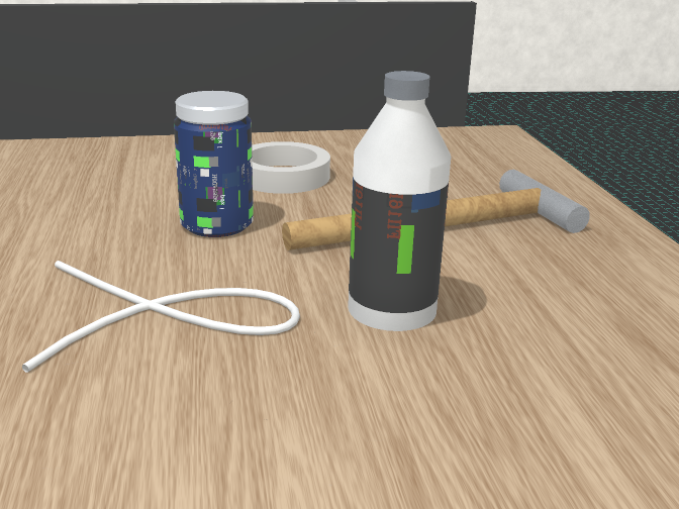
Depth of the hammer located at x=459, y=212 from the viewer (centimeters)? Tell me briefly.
73.5cm, roughly.
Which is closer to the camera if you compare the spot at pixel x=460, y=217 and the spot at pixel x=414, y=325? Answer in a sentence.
It looks like the spot at pixel x=414, y=325 is nearer.
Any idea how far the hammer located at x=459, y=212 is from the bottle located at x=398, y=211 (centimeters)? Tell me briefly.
Somewhere around 21.6cm.
